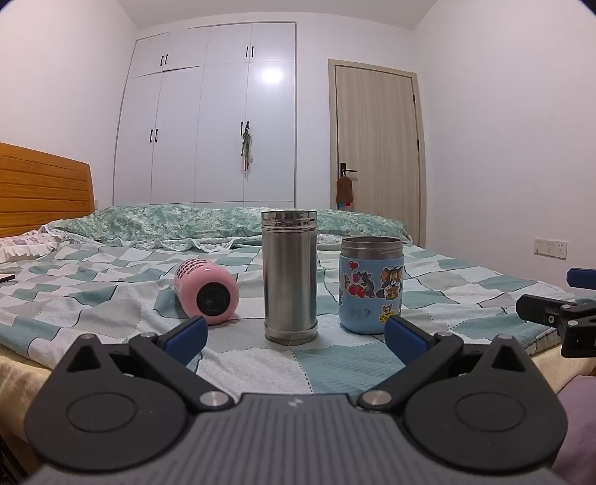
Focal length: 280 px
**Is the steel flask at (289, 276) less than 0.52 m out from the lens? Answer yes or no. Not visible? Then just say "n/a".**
yes

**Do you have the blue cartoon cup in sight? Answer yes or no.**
yes

